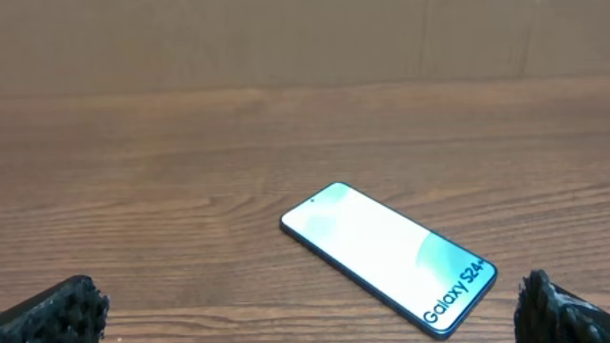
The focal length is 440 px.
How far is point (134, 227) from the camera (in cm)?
37.1
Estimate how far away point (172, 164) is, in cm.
45.4
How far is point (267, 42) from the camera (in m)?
0.59
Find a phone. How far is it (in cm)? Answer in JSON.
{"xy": [410, 266], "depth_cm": 31.1}
